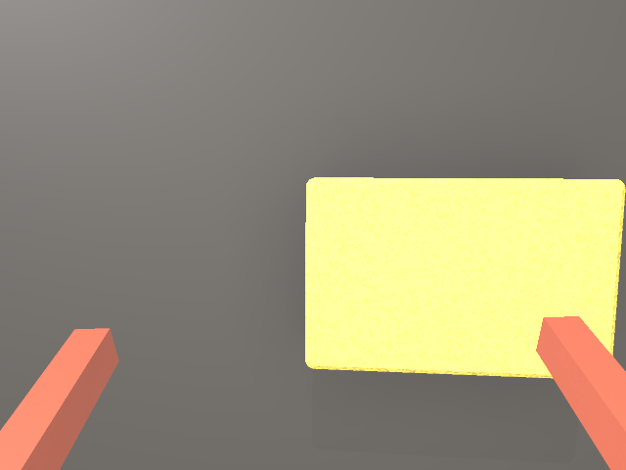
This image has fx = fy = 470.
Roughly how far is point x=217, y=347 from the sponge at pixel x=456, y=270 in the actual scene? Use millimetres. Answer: 104 millimetres
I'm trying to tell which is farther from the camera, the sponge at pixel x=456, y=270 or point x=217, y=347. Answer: point x=217, y=347
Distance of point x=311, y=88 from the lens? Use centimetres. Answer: 18.4 centimetres
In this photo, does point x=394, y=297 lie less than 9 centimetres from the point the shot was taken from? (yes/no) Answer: no
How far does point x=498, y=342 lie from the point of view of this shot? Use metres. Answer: 0.157 metres
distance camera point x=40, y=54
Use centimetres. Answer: 19.3 centimetres
